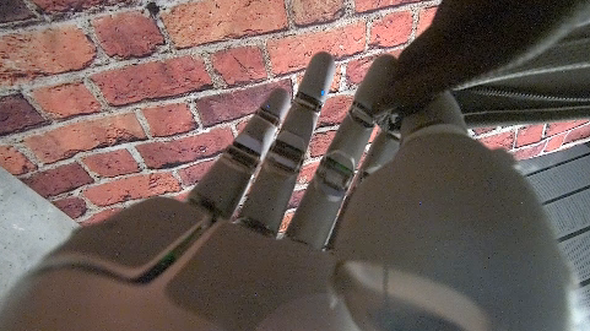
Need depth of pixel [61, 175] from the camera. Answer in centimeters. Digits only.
58.2
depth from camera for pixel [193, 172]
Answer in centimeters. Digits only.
62.5
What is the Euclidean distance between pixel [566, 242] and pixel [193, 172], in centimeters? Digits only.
183.6
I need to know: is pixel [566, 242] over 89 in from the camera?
nope
